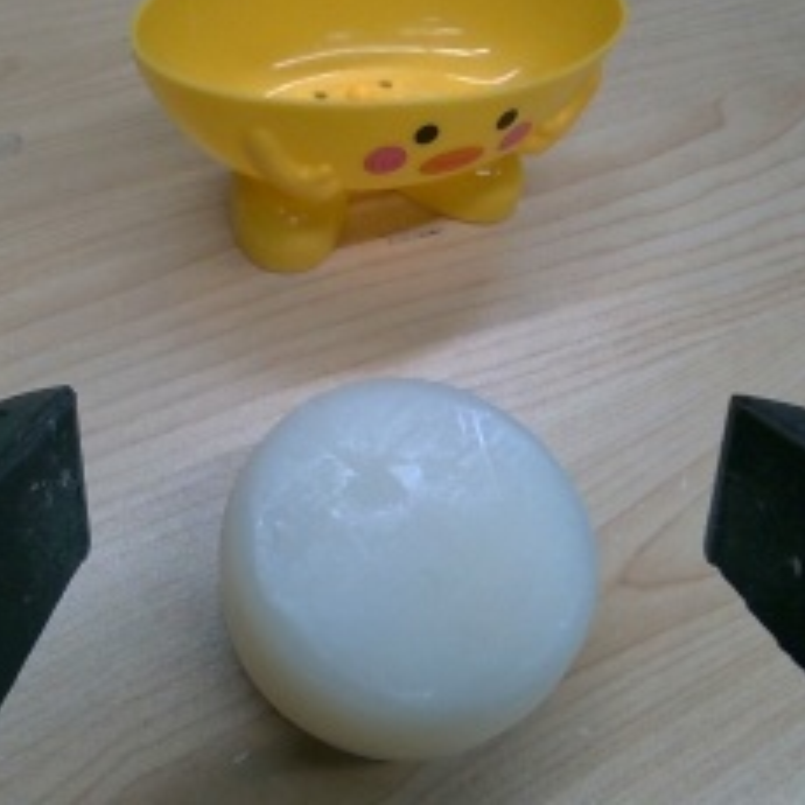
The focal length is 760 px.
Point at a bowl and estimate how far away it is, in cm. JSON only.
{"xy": [379, 75], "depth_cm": 21.7}
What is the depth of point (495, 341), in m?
0.200
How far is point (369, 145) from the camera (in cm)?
16.7
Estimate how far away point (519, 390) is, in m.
0.192
